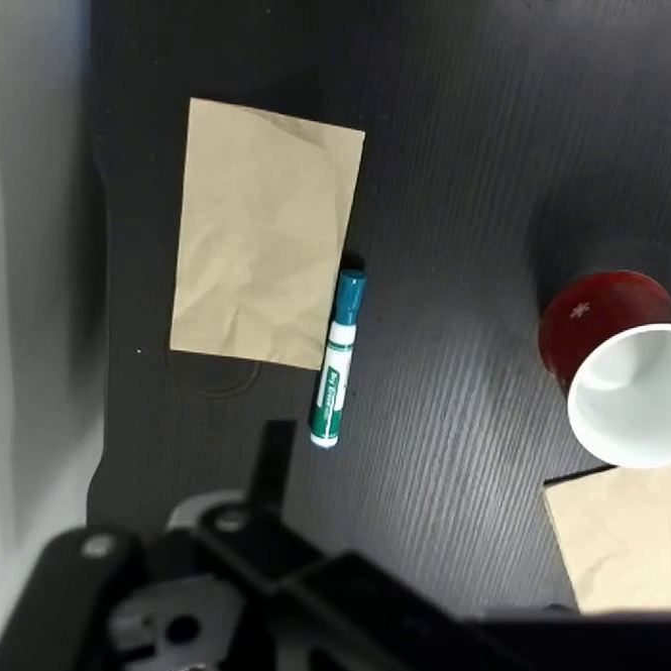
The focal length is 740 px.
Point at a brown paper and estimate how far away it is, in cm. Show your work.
Position in the image: (272, 162)
Opposite edges: (235, 356), (278, 114)
Apparent size = √((278 − 235)² + (356 − 114)²) = 246 px
Actual size ≈ 16.3 cm
Distance = focal length × actual size ÷ apparent size = 740 × 16.3 ÷ 246 = 49.0 cm
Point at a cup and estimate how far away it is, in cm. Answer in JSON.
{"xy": [640, 369], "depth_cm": 50.6}
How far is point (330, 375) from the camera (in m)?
0.508
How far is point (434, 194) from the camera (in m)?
0.470
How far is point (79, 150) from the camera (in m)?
0.695
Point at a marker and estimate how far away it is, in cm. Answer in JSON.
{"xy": [331, 395], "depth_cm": 51.4}
